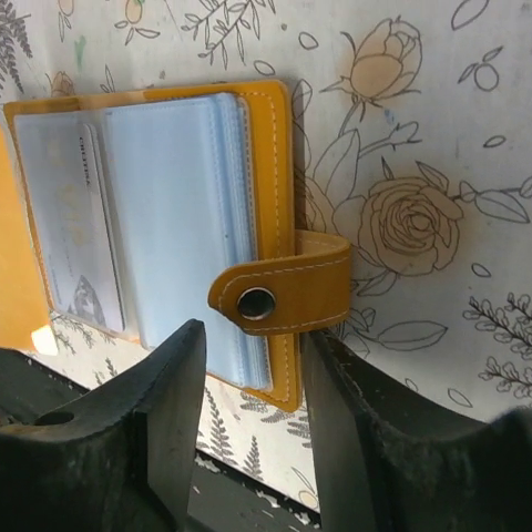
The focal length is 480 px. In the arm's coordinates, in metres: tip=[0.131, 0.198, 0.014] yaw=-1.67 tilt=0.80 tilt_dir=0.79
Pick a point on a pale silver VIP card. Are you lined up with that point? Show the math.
Pale silver VIP card: at (57, 137)
Where the gripper would land, going straight down: (279, 313)
Error right in the picture ≈ -0.099 m
Error up in the picture ≈ 0.050 m
Picture right, in the arm's axes = (cos(yaw), sin(yaw)) = (cos(-1.67), sin(-1.67)) = (-0.099, -0.995)
Picture up, in the arm's axes = (-sin(yaw), cos(yaw)) = (0.995, -0.099)
Move = error right × picture right + error up × picture up = -0.099 × (-0.099, -0.995) + 0.050 × (0.995, -0.099) = (0.060, 0.094) m
New position = tip + move = (0.131, 0.198) + (0.060, 0.094) = (0.191, 0.292) m
Distance to move = √(0.060² + 0.094²) = 0.112 m
Lined up (within 0.02 m)? 0.112 ≥ 0.02, so no
